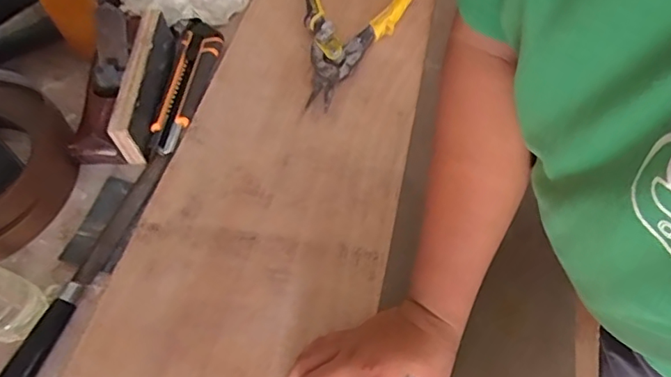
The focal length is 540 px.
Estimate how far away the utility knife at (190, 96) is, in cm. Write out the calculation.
Edge pixels: (209, 25), (162, 156)
Real size across the line of sight ≈ 15.9 cm
Size in the image = √((209 − 162)² + (156 − 25)²) = 139 px
Depth = focal length × real size ÷ size in the image = 540 × 15.9 ÷ 139 = 61.8 cm
